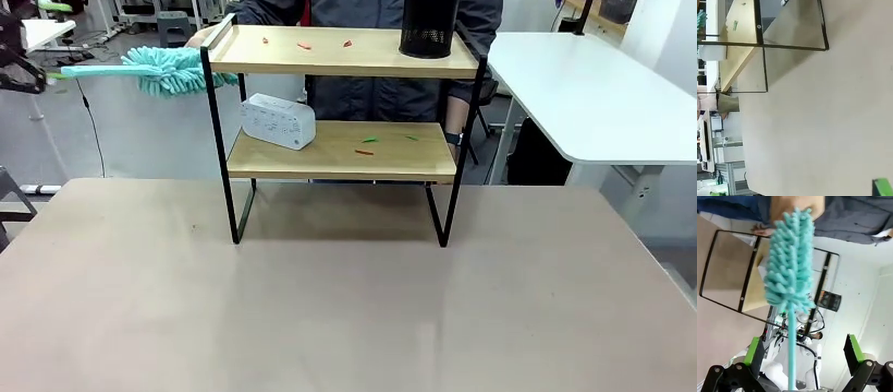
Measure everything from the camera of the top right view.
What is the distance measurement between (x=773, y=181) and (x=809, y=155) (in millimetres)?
299

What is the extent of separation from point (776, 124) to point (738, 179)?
73.29 inches

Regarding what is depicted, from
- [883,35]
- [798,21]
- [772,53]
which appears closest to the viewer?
[883,35]

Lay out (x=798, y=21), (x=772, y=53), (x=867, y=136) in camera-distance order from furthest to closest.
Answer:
(x=772, y=53)
(x=798, y=21)
(x=867, y=136)

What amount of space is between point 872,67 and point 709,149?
2102 mm

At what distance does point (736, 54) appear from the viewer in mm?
640

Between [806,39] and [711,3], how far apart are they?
1958mm

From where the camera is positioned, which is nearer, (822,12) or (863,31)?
(863,31)

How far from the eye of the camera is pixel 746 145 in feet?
3.889

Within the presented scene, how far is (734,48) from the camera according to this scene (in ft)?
2.162

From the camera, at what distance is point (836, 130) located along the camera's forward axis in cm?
54.7

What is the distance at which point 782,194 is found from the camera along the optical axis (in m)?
0.826

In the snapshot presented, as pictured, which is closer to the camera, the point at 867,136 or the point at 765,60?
the point at 867,136

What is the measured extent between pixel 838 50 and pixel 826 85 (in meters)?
0.088

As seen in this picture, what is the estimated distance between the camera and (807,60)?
2.137 ft

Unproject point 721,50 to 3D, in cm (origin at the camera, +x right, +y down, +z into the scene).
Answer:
(-21.6, -14.2, 75.3)

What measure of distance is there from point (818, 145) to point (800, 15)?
33.7 centimetres

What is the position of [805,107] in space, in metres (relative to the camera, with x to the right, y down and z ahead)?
(0.027, 0.023, 0.668)

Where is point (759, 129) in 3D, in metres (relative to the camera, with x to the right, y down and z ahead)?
(-0.135, 0.120, 1.007)

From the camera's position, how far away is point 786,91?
0.772 m

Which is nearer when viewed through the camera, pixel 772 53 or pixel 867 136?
pixel 867 136

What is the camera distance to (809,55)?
2.119 ft

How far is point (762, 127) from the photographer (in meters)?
0.983
